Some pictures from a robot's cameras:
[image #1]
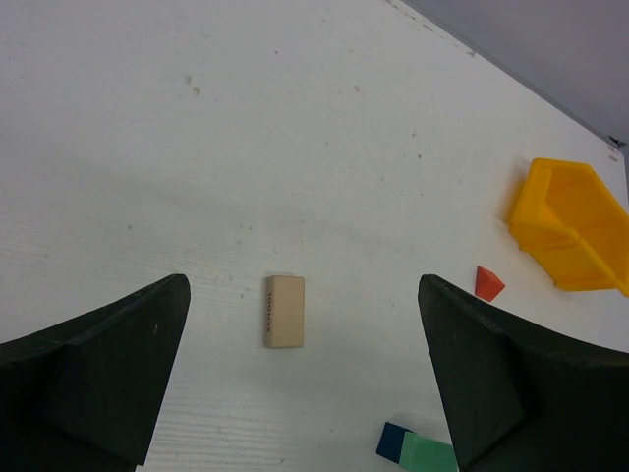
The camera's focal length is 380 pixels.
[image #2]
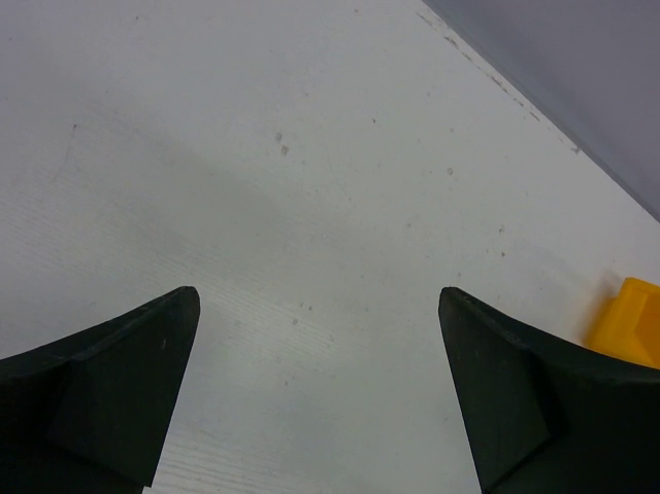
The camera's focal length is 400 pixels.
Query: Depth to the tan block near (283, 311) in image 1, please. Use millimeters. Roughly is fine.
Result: about 321 millimeters
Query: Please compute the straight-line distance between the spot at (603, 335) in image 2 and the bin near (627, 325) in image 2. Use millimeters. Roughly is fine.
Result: about 32 millimeters
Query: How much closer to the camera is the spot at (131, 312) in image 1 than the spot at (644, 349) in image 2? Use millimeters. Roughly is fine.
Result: 431 millimeters
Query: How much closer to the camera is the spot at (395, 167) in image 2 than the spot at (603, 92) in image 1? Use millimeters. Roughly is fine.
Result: 266 millimeters
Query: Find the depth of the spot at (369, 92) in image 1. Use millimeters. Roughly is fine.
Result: about 434 millimeters
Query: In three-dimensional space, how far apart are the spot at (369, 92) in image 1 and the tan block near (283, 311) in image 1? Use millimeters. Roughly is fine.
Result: about 267 millimeters
